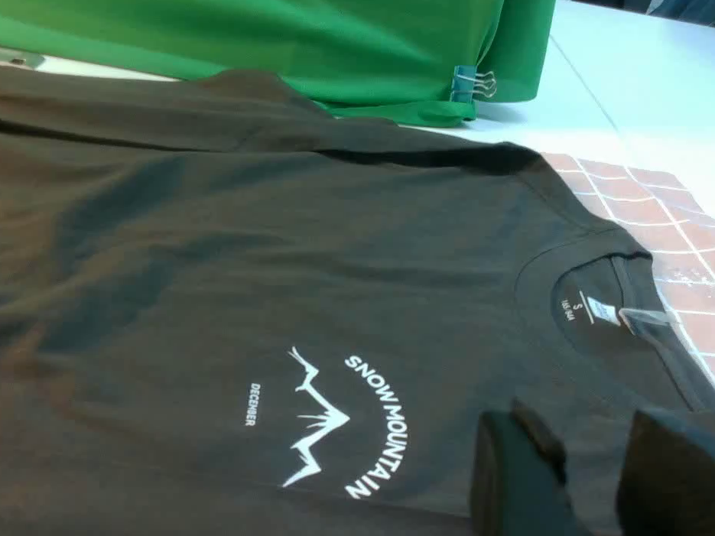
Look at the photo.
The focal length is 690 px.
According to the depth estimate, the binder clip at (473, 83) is 0.671 m from the camera.
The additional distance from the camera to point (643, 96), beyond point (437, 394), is 0.512 m.
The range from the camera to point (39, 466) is 0.273 m.
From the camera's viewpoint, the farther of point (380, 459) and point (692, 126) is point (692, 126).
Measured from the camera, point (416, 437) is 0.328 m away.
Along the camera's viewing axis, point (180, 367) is 0.335 m out.
